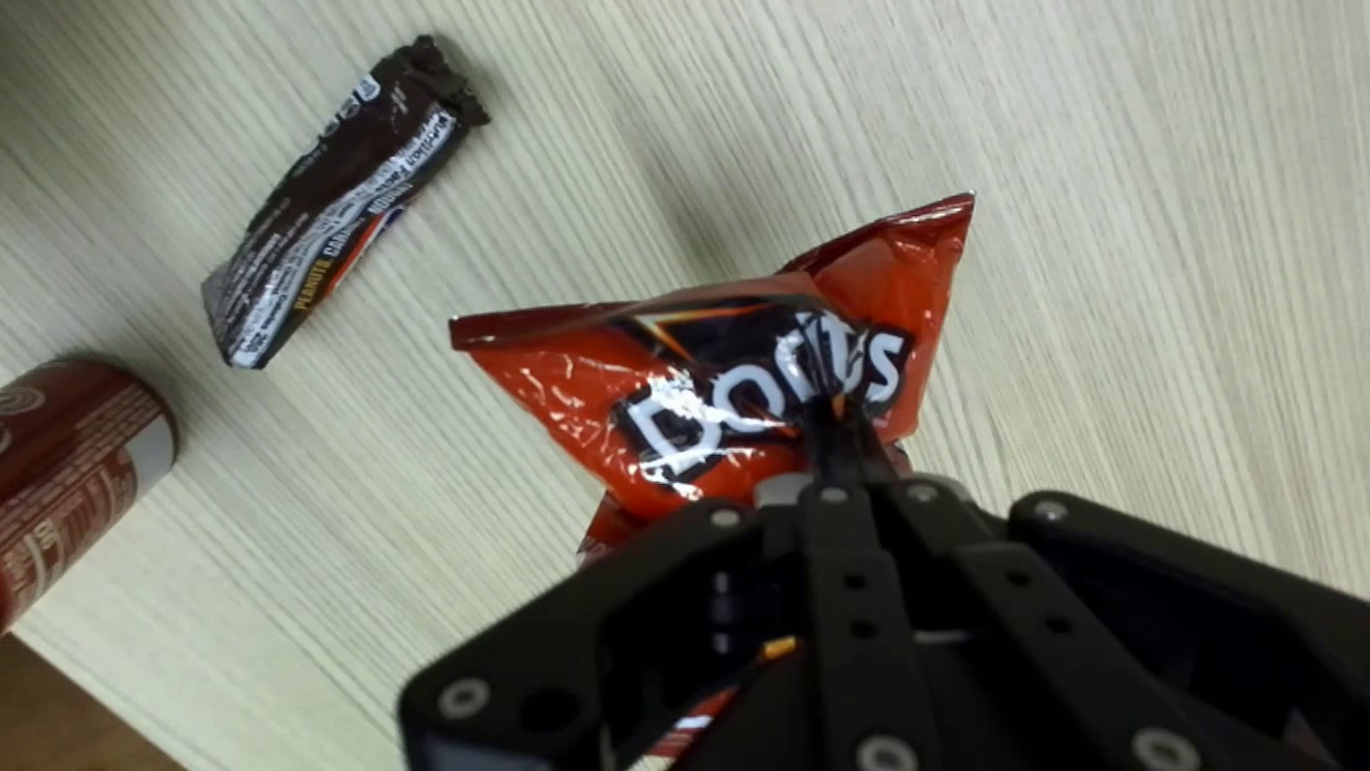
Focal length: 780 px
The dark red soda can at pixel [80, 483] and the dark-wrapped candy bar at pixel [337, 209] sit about 117 millimeters from each other.
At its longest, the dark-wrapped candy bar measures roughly 118 millimeters.
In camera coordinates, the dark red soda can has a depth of 245 millimeters.
